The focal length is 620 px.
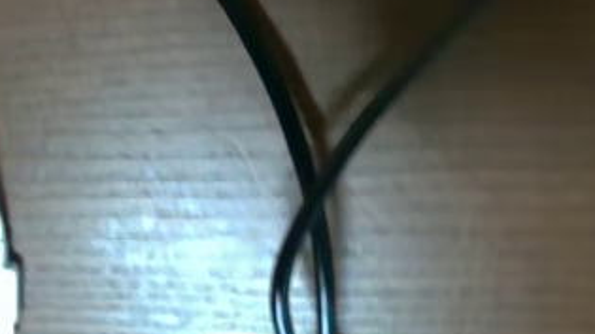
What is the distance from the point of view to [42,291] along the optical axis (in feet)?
0.52

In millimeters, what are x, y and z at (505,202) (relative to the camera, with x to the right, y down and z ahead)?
(48, 9, 146)

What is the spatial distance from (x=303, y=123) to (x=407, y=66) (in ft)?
0.09

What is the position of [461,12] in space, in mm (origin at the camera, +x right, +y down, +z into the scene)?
(34, -32, 134)

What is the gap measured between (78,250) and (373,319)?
79 mm

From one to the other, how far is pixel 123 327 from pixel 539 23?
125 mm

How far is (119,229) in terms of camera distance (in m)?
0.15

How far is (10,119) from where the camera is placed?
0.14 metres

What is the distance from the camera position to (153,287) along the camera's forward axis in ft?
0.52

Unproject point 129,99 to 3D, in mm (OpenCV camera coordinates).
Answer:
(-39, -16, 143)

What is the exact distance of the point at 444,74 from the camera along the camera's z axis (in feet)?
0.45

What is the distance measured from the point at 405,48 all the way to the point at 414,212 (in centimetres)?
3.8

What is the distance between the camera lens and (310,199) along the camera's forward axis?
14.4 centimetres

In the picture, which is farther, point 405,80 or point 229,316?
point 229,316

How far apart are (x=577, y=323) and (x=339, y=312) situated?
59 mm

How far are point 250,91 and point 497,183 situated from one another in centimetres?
6.1

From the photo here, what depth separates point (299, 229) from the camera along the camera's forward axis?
146mm

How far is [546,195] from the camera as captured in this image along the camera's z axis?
145 millimetres

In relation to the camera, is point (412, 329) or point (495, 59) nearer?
point (495, 59)

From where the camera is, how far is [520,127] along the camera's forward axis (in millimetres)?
141
